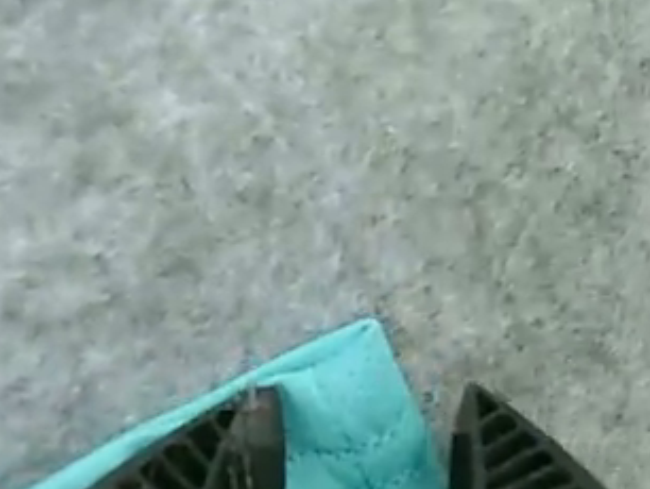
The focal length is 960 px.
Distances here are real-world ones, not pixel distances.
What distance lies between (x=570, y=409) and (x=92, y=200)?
6.9cm

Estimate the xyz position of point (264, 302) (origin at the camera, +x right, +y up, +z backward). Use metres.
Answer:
(-0.007, -0.007, -0.115)

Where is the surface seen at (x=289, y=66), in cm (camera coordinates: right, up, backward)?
(-0.4, 2.1, -11.4)

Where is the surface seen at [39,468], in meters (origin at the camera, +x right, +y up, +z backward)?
(-0.032, -0.025, -0.107)

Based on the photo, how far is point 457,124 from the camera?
122 millimetres

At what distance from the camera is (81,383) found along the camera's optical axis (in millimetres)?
108

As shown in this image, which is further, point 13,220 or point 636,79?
point 636,79

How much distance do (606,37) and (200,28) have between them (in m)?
0.054

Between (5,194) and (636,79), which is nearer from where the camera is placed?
(5,194)

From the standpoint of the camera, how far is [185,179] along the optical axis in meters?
0.111

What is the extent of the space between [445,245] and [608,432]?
36 mm

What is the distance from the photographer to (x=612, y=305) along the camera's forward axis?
13.2 centimetres

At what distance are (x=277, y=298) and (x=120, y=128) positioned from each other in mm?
27

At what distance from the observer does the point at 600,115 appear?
0.129 meters

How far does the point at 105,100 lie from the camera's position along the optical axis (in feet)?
0.352

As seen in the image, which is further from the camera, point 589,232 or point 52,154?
point 589,232

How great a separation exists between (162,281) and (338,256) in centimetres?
2.2

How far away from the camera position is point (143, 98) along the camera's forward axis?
10.9 cm

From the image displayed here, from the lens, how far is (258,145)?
11.4cm

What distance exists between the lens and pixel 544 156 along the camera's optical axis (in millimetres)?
127
